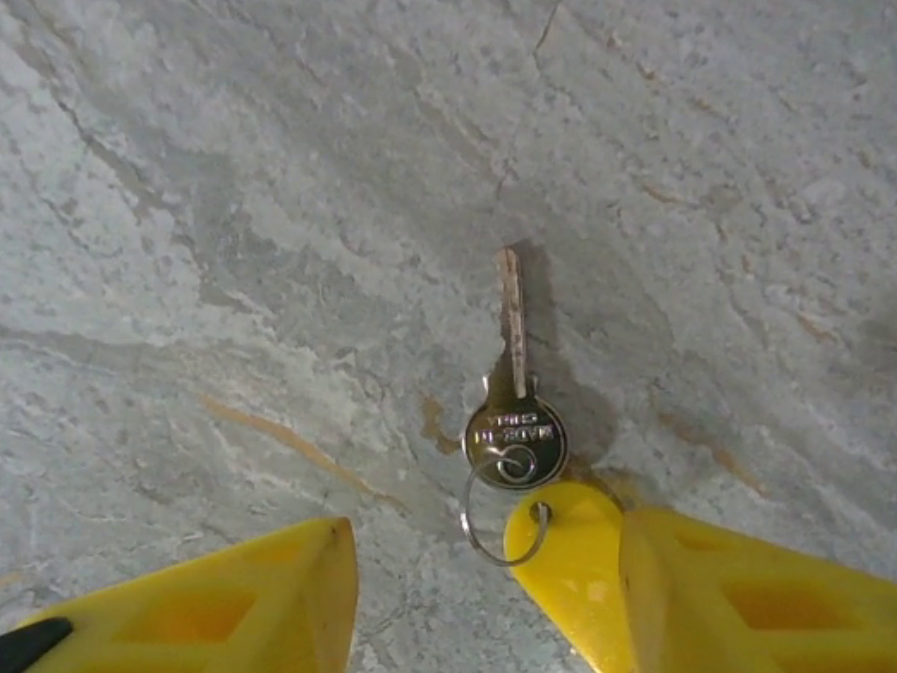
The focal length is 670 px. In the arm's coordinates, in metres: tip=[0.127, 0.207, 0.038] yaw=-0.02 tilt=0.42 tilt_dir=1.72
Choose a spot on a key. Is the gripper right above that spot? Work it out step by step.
Key: at (516, 436)
Spot straight below the gripper: (499, 490)
Offset right in the picture ≈ 0.003 m
Offset up in the picture ≈ 0.010 m
Picture right, in the arm's axes = (cos(yaw), sin(yaw)) = (cos(-0.02), sin(-0.02)) = (1.000, -0.020)
Picture up, in the arm's axes = (-sin(yaw), cos(yaw)) = (0.020, 1.000)
Move = offset right × picture right + offset up × picture up = 0.003 × (1.000, -0.020) + 0.010 × (0.020, 1.000) = (0.003, 0.010) m
Goal = tip + move = (0.127, 0.207) + (0.003, 0.010) = (0.130, 0.217) m
Length of the move = √(0.003² + 0.010²) = 0.010 m
Lined up (within 0.02 m)? 0.010 < 0.02, so yes
